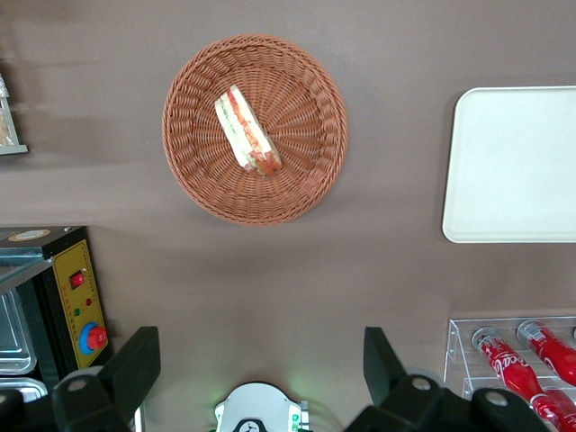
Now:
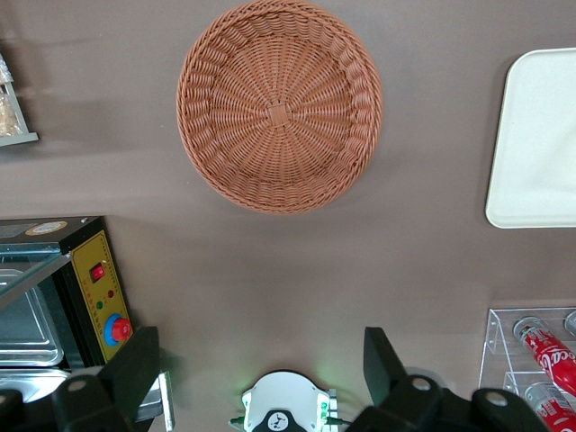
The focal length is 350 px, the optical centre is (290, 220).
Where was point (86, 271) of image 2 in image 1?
[66, 277]
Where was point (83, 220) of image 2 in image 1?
[66, 229]
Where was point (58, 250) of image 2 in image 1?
[40, 255]
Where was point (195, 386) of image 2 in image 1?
[168, 399]
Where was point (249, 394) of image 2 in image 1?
[222, 406]
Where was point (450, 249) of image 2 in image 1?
[412, 262]
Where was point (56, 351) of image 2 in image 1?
[29, 359]
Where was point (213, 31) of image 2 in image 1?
[198, 59]
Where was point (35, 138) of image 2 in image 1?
[25, 149]
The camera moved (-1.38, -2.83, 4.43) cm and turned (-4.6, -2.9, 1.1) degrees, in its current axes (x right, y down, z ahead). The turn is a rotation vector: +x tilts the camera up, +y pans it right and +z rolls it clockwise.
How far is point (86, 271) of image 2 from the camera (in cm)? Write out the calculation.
Match in image 1: (66, 277)
Lens distortion: small
With the camera's turn undone = (66, 277) rotated by (4.6, 2.9, -1.1) degrees = (93, 251)
Shift in y = 251 − 271 = -20 px
Pixels from centre = 251 − 220 = 31 px
Depth = (focal length × move down − pixels from centre × move ahead) / shift = (350 × (-2.83) − 31 × 4.43) / (-20) = (-990.5 − 137.33) / (-20) = -1127.83 / (-20) = 56.4 cm
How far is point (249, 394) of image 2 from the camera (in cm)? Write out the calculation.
Match in image 1: (222, 406)
Lens distortion: small
With the camera's turn undone = (222, 406) rotated by (4.6, 2.9, -1.1) degrees = (246, 371)
Shift in y = 371 − 394 = -23 px
Pixels from centre = 371 − 220 = 151 px
Depth = (focal length × move down − pixels from centre × move ahead) / shift = (350 × (-2.83) − 151 × 4.43) / (-23) = (-990.5 − 668.93) / (-23) = -1659.43 / (-23) = 72.1 cm
